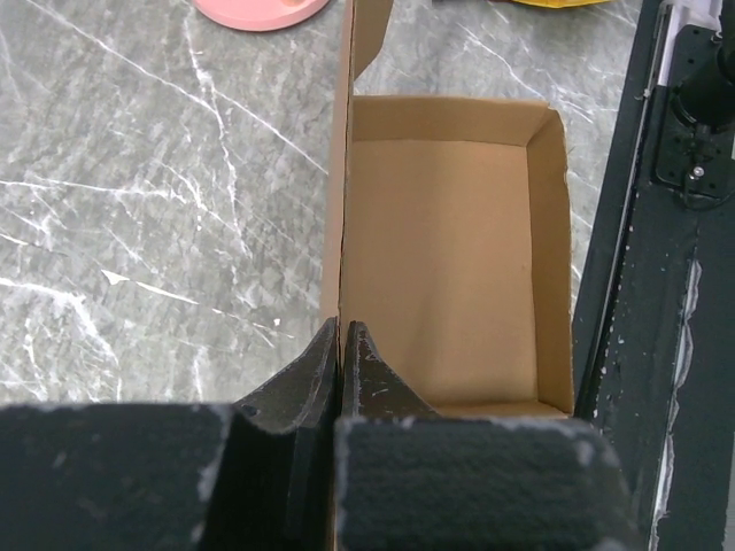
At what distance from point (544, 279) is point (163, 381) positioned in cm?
34.8

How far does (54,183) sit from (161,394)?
0.244 meters

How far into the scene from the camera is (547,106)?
39.8 cm

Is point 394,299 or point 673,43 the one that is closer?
point 394,299

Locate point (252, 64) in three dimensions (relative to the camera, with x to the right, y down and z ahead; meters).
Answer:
(-0.123, -0.231, 0.483)

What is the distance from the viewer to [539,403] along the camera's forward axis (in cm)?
38.2

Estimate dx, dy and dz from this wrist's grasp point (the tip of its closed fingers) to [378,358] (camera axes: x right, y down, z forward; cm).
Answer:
(0.9, 0.2, -4.1)

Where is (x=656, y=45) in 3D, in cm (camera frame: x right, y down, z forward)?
(31.8, -25.6, 48.7)

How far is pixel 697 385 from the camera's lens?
390 millimetres

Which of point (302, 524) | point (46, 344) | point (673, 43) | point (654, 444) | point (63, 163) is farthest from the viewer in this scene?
point (673, 43)

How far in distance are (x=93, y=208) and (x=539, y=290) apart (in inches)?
16.99

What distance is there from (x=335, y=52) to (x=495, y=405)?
1.301 feet

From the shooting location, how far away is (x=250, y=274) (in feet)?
1.377

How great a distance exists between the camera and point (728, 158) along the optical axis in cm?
43.9

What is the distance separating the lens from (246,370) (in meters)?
0.397

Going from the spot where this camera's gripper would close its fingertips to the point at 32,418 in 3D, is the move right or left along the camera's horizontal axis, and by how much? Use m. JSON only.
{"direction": "left", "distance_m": 0.019}

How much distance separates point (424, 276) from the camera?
40.9cm

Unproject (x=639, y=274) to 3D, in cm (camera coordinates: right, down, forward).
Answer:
(25.6, -0.3, 41.8)

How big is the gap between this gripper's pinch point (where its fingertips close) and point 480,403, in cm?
27.5

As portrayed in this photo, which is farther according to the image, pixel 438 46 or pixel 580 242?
pixel 438 46

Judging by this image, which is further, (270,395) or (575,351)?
(575,351)

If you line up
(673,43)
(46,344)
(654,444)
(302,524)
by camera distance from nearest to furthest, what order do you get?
(302,524) < (654,444) < (46,344) < (673,43)

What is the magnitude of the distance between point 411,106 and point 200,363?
11.64 inches

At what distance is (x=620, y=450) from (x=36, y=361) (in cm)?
51.7

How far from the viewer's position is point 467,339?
0.398 m

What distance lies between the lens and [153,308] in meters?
0.411

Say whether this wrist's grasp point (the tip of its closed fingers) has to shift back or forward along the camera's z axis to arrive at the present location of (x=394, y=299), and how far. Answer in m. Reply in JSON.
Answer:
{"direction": "forward", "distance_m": 0.255}
